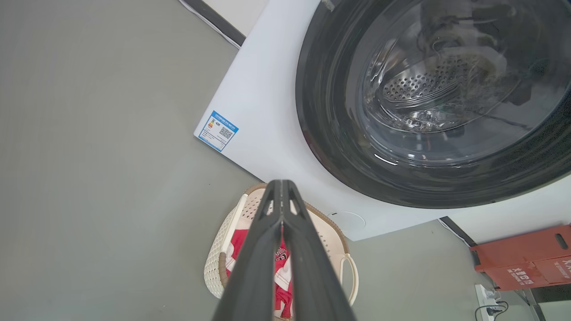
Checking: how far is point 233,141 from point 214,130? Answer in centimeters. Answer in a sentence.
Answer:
Between point 233,141 and point 214,130, the distance is 5.6 centimetres.
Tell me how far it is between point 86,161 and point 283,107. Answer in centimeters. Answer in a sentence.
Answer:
The estimated distance from point 283,107 to point 86,161 is 41.3 centimetres.
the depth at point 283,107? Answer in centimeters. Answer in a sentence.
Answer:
By my estimate, point 283,107 is 46.5 centimetres from the camera.
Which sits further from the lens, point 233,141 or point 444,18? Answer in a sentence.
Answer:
Measured from the camera, the farther of point 444,18 and point 233,141 is point 233,141.
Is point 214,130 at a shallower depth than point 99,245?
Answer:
No.
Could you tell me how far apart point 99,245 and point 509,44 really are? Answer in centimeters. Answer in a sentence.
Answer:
The vector from point 99,245 to point 509,44 has a length of 73.6 centimetres.
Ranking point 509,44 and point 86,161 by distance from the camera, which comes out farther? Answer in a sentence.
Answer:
Between point 509,44 and point 86,161, the more distant from the lens is point 86,161.
